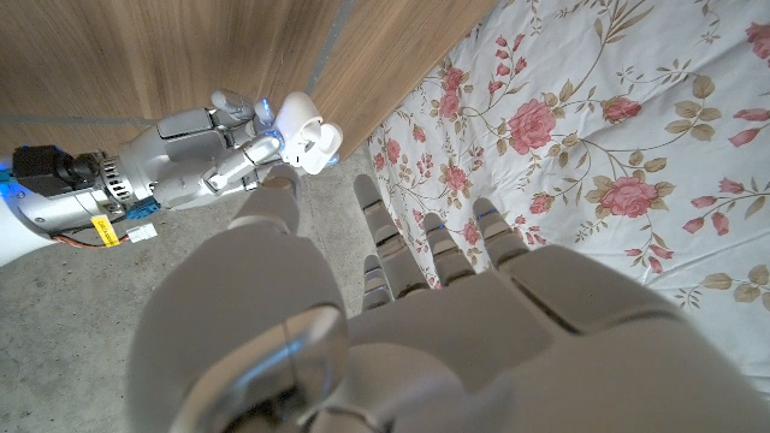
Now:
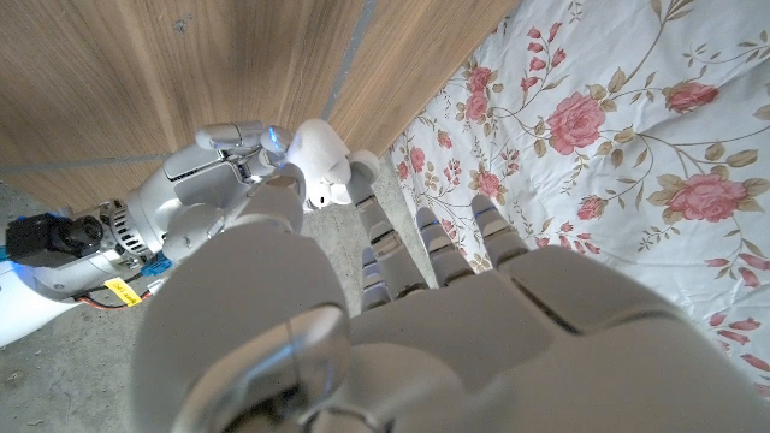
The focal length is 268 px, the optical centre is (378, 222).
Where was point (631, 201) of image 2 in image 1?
[572, 198]
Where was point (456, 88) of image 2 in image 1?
[432, 86]
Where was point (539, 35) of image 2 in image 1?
[505, 43]
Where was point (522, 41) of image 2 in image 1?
[491, 47]
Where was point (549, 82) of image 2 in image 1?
[511, 87]
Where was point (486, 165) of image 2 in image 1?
[455, 160]
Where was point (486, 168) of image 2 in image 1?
[455, 163]
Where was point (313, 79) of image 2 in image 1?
[294, 61]
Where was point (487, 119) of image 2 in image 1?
[458, 117]
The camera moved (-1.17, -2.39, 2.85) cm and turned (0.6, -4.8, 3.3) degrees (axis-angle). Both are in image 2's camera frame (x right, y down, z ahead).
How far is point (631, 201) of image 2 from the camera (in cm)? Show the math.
Same point in image 1: (572, 198)
Lens distortion: small
Without the rotation = (572, 198) rotated by (-0.6, 4.8, -3.3) degrees = (606, 187)
Shift in x = 606 - 631 = -25 px
Pixels from centre = 606 - 378 = 228 px
Depth = (focal length * move right - pixels from centre * move ahead) / shift = (268 * (-1.17) - 228 * 2.85) / (-25) = (-313.56 - 649.8) / (-25) = -963.36 / (-25) = 38.5 cm
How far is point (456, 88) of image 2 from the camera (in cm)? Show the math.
Same point in image 1: (432, 86)
Lens distortion: small, but non-square pixels can throw off triangulation
Depth ~ 59.5 cm
